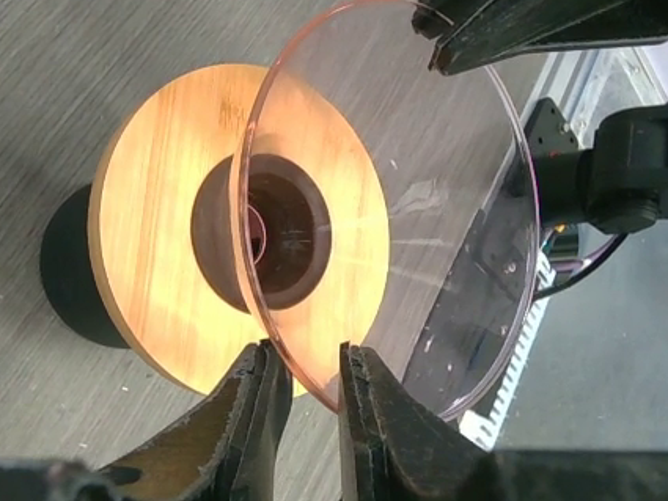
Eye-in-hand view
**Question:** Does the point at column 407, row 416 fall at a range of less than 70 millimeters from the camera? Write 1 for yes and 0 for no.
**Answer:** 0

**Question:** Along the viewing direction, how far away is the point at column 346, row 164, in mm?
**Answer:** 214

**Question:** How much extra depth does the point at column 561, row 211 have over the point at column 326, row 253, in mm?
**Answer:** 293

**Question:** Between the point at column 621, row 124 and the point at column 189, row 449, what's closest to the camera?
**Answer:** point at column 189, row 449

